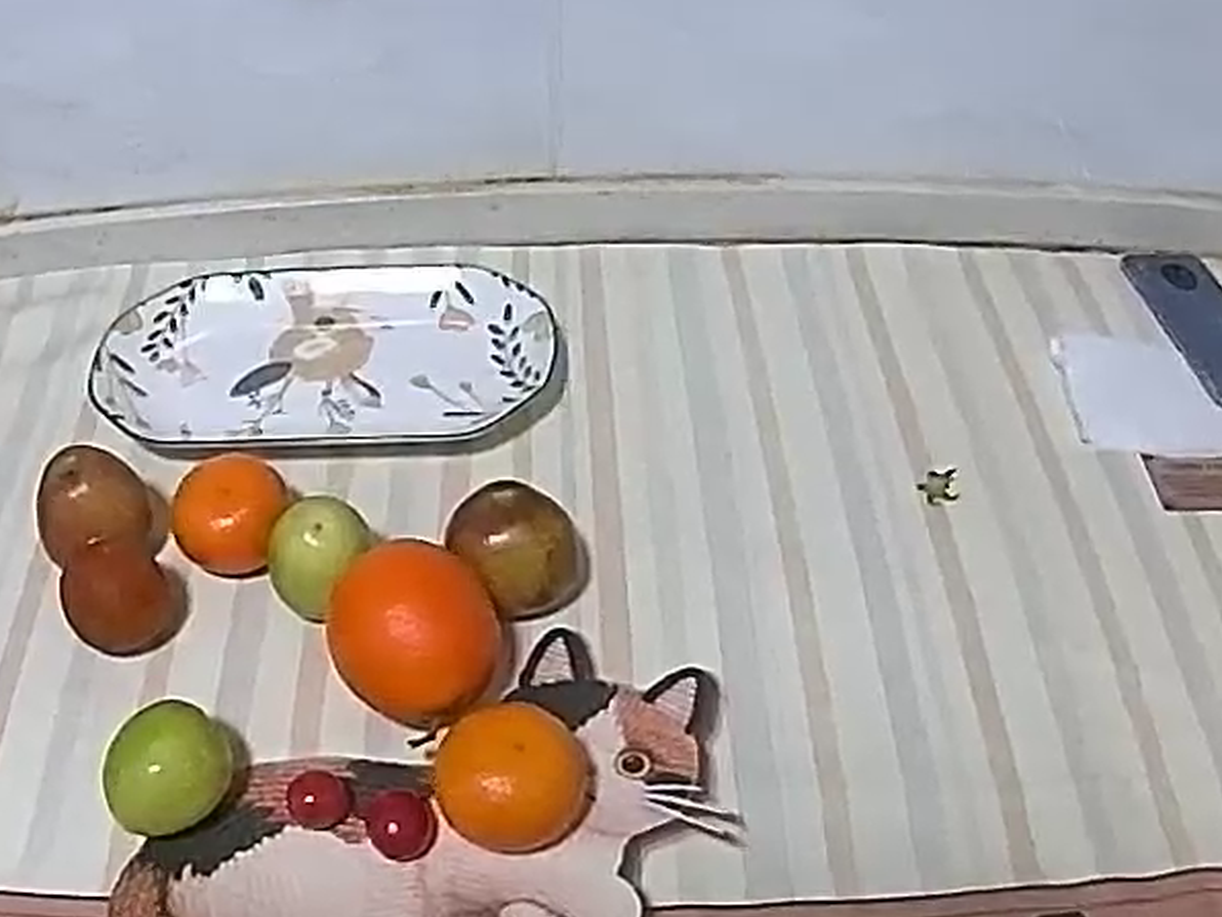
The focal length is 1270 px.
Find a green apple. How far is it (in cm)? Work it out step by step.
Position in the image: (169, 768)
Endpoints: (121, 725), (211, 815)
Span in pixels = √((211 - 121)² + (815 - 725)²) = 127 px
Physical span ≈ 5.6 cm
Depth = focal length · physical span / span in pixels = 1270 · 5.6 / 127 = 56.0 cm
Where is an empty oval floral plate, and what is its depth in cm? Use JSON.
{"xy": [329, 357], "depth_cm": 75.9}
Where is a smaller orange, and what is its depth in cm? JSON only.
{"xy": [513, 778], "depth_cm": 51.9}
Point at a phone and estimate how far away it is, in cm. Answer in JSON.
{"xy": [1210, 331], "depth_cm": 74.3}
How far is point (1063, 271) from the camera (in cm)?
79.7
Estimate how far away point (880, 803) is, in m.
0.547
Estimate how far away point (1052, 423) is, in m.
0.701
